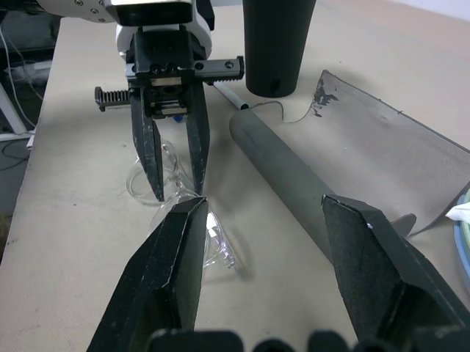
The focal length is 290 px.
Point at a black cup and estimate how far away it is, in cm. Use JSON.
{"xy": [276, 23], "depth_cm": 26.6}
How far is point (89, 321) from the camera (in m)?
0.145
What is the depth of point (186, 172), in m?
0.225
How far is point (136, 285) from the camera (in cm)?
6.2
